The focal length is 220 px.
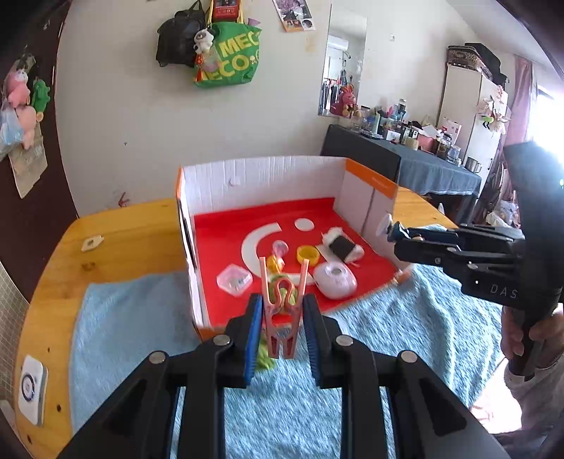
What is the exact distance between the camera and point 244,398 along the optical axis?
15.3 centimetres

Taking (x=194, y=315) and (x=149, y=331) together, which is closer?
(x=194, y=315)

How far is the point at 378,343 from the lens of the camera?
0.202 meters

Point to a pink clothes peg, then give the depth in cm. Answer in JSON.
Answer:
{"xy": [283, 311], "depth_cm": 11.3}

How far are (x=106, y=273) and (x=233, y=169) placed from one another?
251mm

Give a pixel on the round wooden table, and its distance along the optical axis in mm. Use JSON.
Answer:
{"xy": [123, 240], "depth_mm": 299}

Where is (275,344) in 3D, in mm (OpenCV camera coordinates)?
(-5, 55, 109)

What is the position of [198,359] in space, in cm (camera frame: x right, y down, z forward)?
(-3.1, 4.2, 6.7)

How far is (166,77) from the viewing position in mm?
726

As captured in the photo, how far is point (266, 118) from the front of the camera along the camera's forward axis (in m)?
1.071

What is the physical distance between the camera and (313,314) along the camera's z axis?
9.8 cm

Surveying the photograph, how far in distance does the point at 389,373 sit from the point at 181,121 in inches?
49.03

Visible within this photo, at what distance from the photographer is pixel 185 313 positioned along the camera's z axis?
21.4 cm

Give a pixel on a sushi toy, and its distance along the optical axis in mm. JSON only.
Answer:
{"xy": [342, 245], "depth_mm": 296}

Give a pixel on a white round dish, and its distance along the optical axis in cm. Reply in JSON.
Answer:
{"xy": [335, 279], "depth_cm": 23.5}

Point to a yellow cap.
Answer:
[307, 254]

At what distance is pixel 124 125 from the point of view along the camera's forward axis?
0.787m

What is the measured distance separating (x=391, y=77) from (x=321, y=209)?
56.06 inches

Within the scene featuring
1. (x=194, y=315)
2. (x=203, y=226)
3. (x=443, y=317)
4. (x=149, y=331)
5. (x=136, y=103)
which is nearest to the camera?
(x=194, y=315)

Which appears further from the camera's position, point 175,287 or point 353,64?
point 353,64

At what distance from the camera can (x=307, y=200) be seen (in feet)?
1.223

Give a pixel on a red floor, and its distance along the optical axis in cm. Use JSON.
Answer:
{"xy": [282, 219], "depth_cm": 36.3}

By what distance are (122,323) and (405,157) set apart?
1.061 m
